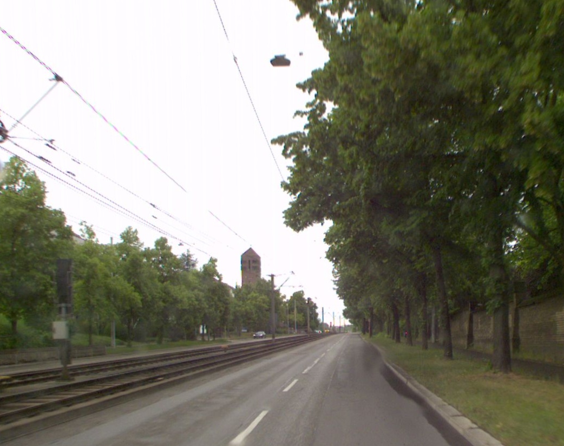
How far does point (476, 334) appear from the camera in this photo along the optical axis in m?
29.2

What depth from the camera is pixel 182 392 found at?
12.4m

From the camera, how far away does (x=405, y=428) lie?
7421mm

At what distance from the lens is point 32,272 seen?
33186 mm

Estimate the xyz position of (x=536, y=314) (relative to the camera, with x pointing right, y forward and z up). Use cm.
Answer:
(1004, 1954, -346)

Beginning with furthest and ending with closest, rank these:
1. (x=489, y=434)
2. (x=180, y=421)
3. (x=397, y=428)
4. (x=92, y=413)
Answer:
(x=92, y=413)
(x=180, y=421)
(x=397, y=428)
(x=489, y=434)

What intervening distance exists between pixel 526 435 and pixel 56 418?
7.02 meters

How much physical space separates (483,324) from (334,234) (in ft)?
31.6

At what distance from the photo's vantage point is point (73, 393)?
501 inches

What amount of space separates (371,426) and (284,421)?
4.99ft

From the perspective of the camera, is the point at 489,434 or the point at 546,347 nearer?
the point at 489,434

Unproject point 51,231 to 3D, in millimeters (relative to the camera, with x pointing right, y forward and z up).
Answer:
(-14385, 35254, -779)

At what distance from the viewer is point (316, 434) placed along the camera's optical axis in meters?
7.21

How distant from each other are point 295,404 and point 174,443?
12.8 ft

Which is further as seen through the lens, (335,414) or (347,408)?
(347,408)

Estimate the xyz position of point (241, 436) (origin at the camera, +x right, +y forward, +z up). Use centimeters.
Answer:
(-57, 719, -300)

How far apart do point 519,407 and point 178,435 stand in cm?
520

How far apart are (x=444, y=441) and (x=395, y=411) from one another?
2.59 m

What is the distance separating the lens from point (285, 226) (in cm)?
2165

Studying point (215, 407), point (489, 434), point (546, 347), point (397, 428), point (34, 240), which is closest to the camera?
point (489, 434)

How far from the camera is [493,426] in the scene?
6.33 meters

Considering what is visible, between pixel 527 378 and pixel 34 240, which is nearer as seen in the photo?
pixel 527 378

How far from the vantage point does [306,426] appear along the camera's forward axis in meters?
7.71
